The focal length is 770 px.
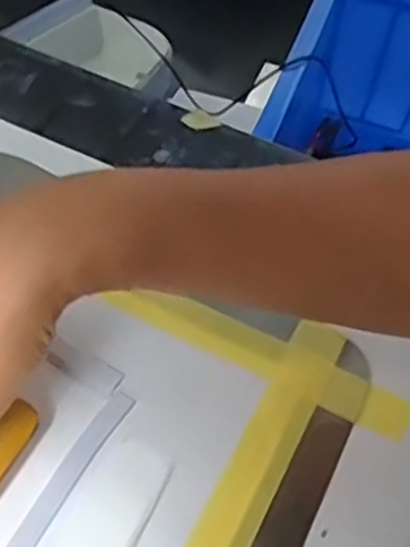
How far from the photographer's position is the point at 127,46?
732 mm

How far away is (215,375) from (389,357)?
0.083 metres

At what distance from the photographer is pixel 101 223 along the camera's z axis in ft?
0.856

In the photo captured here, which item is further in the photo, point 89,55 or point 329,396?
point 89,55

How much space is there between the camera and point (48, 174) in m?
0.454

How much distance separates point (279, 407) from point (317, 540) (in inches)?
2.36

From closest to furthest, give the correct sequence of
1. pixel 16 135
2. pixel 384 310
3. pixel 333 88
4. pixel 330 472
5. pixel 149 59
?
pixel 384 310, pixel 330 472, pixel 16 135, pixel 149 59, pixel 333 88

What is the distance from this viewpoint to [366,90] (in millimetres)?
883

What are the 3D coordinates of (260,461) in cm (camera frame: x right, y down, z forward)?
(2.4, 8.2, 34.8)

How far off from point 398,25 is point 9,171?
517 millimetres

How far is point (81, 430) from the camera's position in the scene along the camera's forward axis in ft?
1.172

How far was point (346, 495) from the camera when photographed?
0.348 m

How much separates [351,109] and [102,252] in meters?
0.694

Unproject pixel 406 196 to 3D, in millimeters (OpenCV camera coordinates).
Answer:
(78, -31, 308)

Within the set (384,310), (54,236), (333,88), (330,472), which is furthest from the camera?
(333,88)

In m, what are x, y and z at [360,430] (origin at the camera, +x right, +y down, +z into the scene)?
(0.071, 0.072, 0.368)

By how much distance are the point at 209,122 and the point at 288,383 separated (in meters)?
0.194

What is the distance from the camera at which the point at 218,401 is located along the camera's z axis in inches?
14.56

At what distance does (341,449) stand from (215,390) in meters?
0.062

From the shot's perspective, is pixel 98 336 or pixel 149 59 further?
pixel 149 59

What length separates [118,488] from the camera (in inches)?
13.54

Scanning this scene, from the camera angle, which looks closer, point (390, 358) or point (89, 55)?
point (390, 358)

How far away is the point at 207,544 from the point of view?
32.5 centimetres
